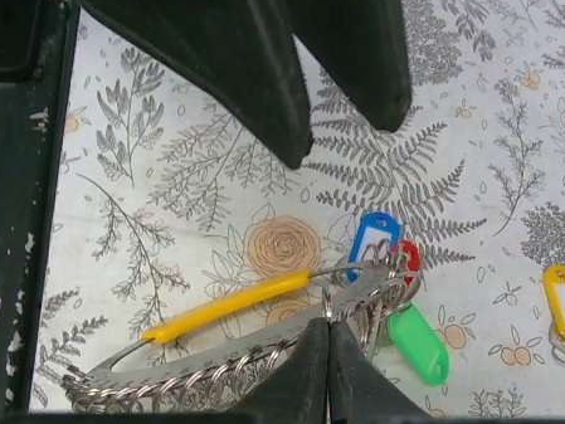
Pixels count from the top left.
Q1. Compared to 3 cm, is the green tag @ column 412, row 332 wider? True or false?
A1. false

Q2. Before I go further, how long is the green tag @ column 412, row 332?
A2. 4.0 cm

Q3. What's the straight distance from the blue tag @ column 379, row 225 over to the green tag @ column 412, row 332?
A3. 6.1 cm

